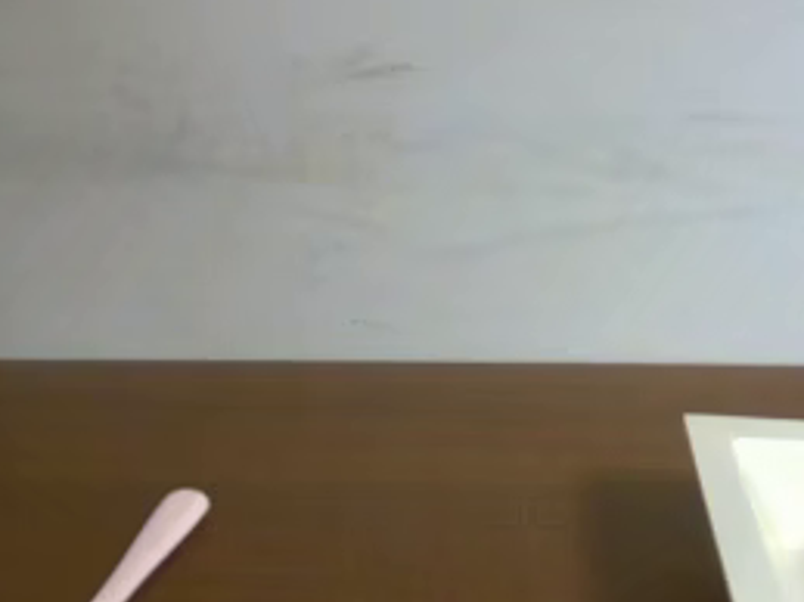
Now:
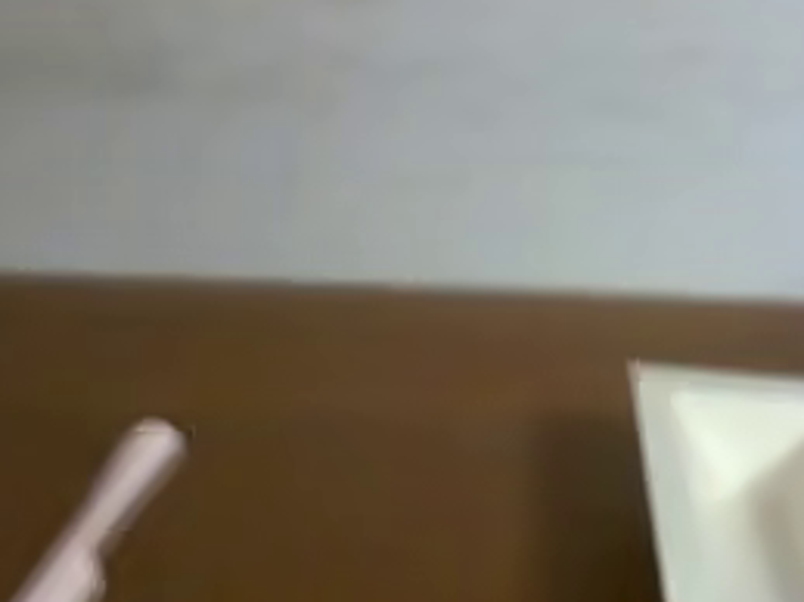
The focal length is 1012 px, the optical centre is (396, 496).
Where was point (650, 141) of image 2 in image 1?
[685, 203]
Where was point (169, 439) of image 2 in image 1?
[200, 507]
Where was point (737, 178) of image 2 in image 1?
[777, 238]
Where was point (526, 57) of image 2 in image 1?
[556, 124]
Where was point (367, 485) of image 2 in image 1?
[407, 545]
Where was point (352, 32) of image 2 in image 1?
[381, 107]
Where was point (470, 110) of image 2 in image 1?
[501, 179]
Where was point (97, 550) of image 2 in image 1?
out of view
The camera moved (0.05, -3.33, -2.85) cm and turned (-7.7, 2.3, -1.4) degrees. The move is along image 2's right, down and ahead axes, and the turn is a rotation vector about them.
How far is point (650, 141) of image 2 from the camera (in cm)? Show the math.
In image 1: (685, 203)
Lens distortion: small
Without the rotation = (685, 203) rotated by (7.7, -2.3, 1.4) degrees = (664, 60)
Disparity in y = 60 − 141 = -81 px
Pixels from centre = 60 − 496 = -436 px
Depth = (focal length × move down − pixels from centre × move ahead) ÷ disparity = (1012 × (-3.33) − (-436) × (-2.85)) ÷ (-81) = (-3369.96 − 1242.6) ÷ (-81) = -4612.56 ÷ (-81) = 56.9 cm
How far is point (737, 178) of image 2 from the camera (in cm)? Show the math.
In image 1: (777, 238)
Lens distortion: small
Without the rotation = (777, 238) rotated by (7.7, -2.3, 1.4) degrees = (755, 102)
Disparity in y = 102 − 178 = -76 px
Pixels from centre = 102 − 496 = -394 px
Depth = (focal length × move down − pixels from centre × move ahead) ÷ disparity = (1012 × (-3.33) − (-394) × (-2.85)) ÷ (-76) = (-3369.96 − 1122.9) ÷ (-76) = -4492.86 ÷ (-76) = 59.1 cm
